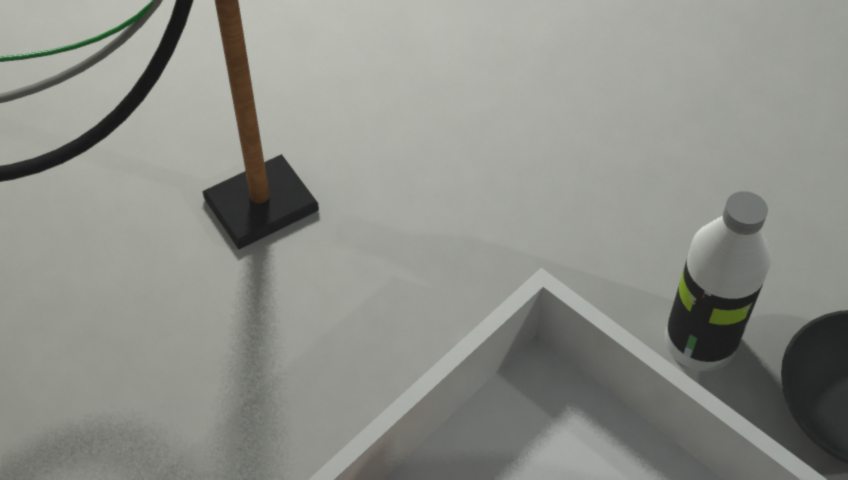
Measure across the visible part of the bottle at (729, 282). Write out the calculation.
Real span: about 5.8 cm
Edge pixels: (684, 268), (758, 292)
Apparent span = sqrt((758 - 684)^2 + (292 - 268)^2) = 78 px
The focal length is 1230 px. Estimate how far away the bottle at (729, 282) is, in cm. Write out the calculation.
Distance from the camera = focal length * real span / apparent span = 1230 * 5.8 / 78 = 91.5 cm
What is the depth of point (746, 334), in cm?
103.5
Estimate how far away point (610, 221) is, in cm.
110.5
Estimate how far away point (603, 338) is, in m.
0.954
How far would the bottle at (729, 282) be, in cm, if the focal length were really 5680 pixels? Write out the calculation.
Distance from the camera = focal length * real span / apparent span = 5680 * 5.8 / 78 = 422.4 cm
